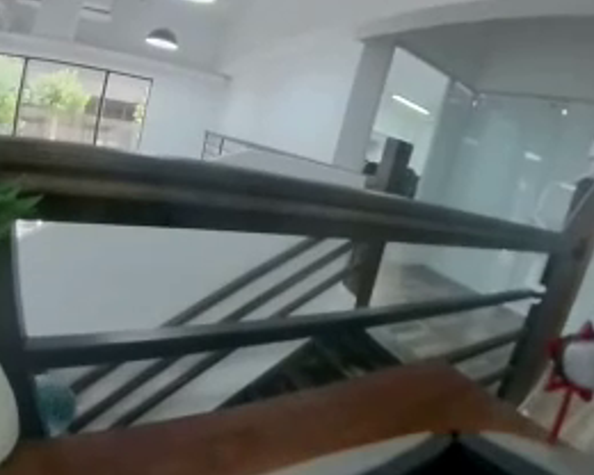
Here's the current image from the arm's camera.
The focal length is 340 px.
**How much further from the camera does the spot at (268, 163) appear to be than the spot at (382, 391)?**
1.55 m.

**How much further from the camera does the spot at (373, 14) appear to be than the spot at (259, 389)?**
0.38 m.

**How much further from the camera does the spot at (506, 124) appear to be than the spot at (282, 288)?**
1.38 m.

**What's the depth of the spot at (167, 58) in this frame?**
7.11 m.

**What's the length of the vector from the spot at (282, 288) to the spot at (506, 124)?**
3.40 m.

